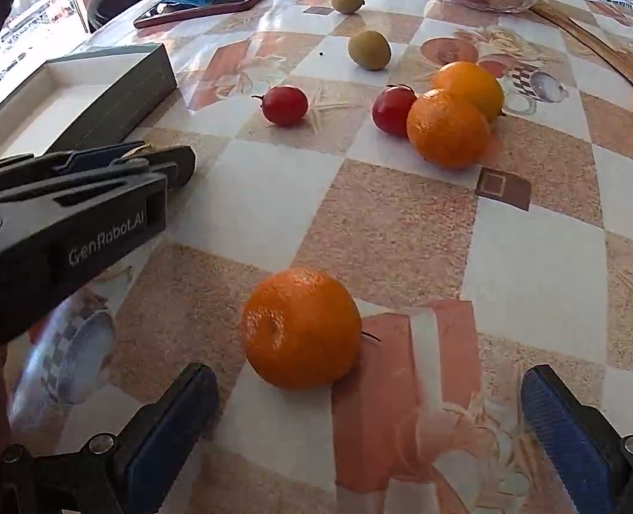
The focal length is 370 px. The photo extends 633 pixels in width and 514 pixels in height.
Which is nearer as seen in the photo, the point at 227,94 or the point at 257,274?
the point at 257,274

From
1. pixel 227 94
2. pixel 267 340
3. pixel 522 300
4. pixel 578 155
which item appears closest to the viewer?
pixel 267 340

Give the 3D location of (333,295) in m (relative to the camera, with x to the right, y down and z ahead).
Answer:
(0.004, 0.010, 0.100)

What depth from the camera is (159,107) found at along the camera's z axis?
8.52 inches

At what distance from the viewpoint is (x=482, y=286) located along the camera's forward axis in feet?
0.410

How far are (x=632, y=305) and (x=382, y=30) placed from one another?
0.254m

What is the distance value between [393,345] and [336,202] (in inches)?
2.58

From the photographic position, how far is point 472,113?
133mm

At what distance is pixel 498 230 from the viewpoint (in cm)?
13.7

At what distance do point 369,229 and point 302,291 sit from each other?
5.5 centimetres

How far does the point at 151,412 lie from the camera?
8.4 centimetres

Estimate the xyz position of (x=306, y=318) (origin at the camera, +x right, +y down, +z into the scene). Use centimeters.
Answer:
(-0.3, 1.6, 9.5)

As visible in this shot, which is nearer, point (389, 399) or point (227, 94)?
point (389, 399)

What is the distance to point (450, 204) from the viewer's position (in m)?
0.147

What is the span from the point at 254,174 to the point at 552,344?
146 mm

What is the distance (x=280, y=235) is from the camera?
14.8 centimetres

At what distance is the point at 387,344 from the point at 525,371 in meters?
0.049

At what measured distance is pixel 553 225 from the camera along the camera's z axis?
0.441 feet

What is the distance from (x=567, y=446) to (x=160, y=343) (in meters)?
0.138

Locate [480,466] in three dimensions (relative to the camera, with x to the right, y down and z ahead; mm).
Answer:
(49, 66, 92)

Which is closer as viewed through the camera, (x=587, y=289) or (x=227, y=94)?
(x=587, y=289)

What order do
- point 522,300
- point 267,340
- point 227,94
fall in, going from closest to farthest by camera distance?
point 267,340 → point 522,300 → point 227,94

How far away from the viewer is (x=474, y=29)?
0.795 ft
